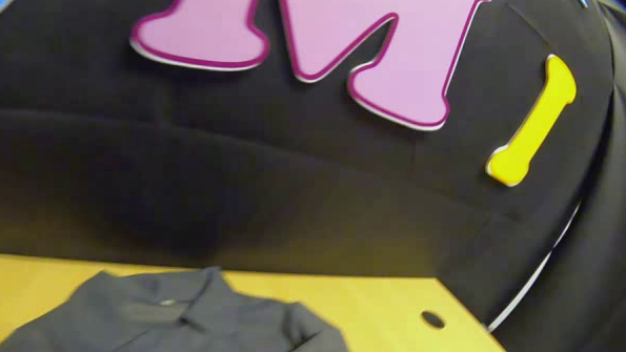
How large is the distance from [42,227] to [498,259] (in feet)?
2.955

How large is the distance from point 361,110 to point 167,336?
36.0 cm

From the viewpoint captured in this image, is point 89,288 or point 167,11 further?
point 89,288

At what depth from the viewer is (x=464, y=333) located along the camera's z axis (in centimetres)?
53.3

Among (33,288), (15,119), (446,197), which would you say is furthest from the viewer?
(446,197)

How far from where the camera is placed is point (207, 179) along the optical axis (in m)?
0.352

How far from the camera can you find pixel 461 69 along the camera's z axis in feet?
1.266

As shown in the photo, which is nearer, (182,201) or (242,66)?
(242,66)

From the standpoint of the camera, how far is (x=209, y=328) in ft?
1.115

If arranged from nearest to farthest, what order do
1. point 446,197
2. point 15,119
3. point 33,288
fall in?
point 15,119 < point 33,288 < point 446,197

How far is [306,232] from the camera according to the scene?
18.21 inches

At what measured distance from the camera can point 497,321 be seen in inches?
31.77

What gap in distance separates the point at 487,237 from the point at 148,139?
26.26 inches

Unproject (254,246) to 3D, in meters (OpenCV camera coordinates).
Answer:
(-0.081, 0.111, 0.451)

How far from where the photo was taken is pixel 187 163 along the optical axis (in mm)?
331

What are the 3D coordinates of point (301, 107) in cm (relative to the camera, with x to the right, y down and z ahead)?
(-0.9, -7.9, 34.0)

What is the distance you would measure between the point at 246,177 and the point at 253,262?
17.9cm

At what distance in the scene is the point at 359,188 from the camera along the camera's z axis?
44.0cm

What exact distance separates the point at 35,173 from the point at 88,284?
169 millimetres

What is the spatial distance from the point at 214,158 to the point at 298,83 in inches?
4.83

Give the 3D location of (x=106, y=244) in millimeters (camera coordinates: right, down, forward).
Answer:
(-264, 92, 366)

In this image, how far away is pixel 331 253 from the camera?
20.44 inches

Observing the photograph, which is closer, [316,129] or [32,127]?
[32,127]
